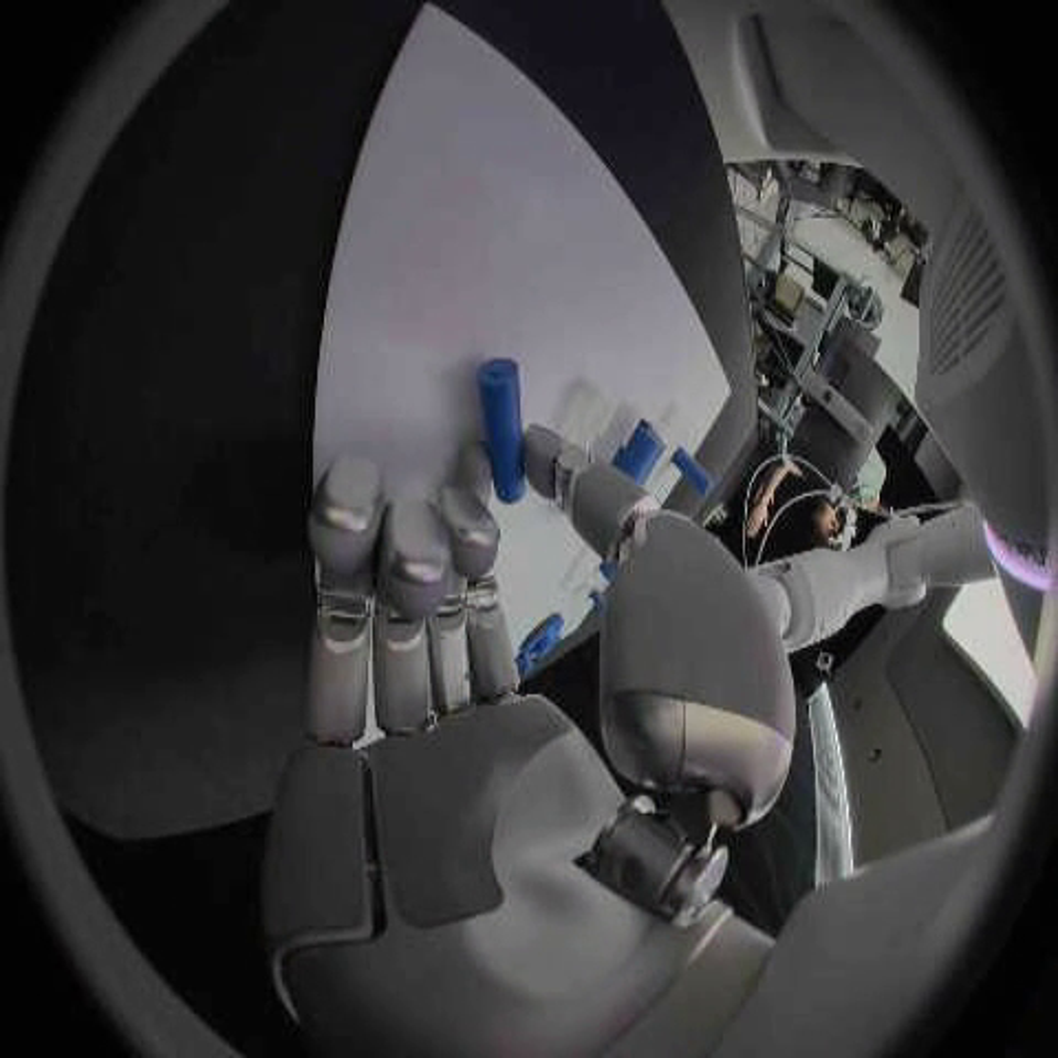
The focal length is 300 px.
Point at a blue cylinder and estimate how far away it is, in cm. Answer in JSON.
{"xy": [497, 380], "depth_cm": 9.8}
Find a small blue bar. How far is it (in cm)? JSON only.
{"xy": [693, 472], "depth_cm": 24.5}
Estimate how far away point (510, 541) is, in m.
0.19
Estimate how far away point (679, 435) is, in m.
0.26
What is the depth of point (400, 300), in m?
0.07
